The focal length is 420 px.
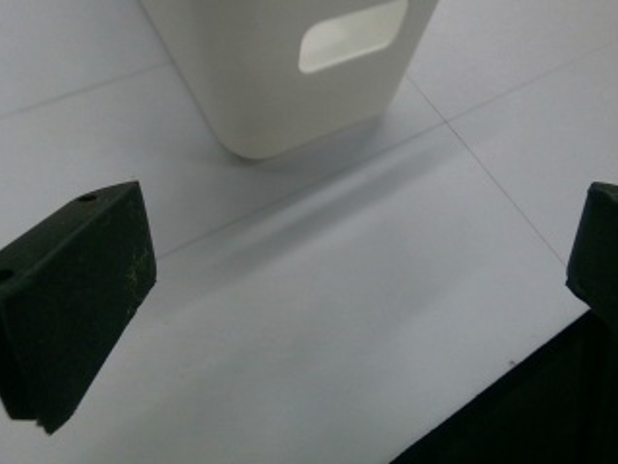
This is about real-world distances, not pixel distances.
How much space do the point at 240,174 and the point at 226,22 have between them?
8.0cm

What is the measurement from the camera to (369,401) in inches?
5.93

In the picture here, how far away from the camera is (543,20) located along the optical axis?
0.247 meters

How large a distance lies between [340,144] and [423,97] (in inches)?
2.16

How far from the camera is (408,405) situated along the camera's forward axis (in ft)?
0.496

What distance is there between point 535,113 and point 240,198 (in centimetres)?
16.1

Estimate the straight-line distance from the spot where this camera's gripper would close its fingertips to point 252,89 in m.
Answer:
0.060

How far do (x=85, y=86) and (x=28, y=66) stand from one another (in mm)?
28

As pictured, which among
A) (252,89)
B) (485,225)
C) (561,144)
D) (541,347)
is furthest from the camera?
(561,144)

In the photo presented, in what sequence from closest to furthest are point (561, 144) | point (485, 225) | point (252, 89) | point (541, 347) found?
point (252, 89)
point (541, 347)
point (485, 225)
point (561, 144)

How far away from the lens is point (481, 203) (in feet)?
0.621

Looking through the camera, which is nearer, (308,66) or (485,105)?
(308,66)

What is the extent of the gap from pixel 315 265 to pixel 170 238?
0.059 m

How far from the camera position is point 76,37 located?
210 mm

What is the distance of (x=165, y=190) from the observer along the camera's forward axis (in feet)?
0.589

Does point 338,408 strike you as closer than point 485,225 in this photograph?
Yes

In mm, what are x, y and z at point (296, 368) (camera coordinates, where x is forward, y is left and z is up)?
(154, 4, -50)

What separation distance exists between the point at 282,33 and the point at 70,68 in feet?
0.440

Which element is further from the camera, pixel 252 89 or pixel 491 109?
pixel 491 109

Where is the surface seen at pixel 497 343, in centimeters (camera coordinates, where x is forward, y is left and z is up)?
(16.3, -7.6, -4.5)

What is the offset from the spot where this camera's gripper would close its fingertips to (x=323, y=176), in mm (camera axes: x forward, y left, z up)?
(81, 5, 20)

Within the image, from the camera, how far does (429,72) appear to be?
8.71 inches

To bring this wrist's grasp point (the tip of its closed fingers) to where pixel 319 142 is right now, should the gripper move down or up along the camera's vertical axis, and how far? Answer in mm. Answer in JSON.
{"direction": "up", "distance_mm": 37}

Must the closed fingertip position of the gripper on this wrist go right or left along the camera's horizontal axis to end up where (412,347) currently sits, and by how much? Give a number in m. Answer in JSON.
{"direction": "right", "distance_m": 0.029}

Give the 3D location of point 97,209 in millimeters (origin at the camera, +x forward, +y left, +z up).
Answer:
(76, 37, 4)

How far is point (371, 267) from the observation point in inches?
6.79

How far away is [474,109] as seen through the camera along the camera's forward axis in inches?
8.37
